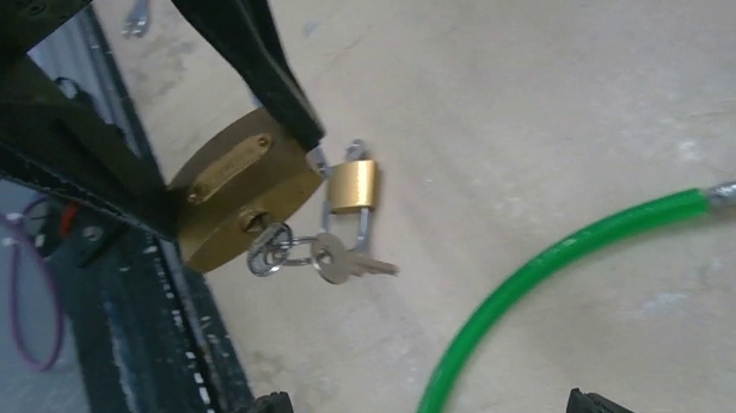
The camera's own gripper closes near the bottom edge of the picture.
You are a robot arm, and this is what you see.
lateral correction for the key at pixel column 337, row 263	Left
the key at pixel column 337, row 263 depth estimate	208 mm
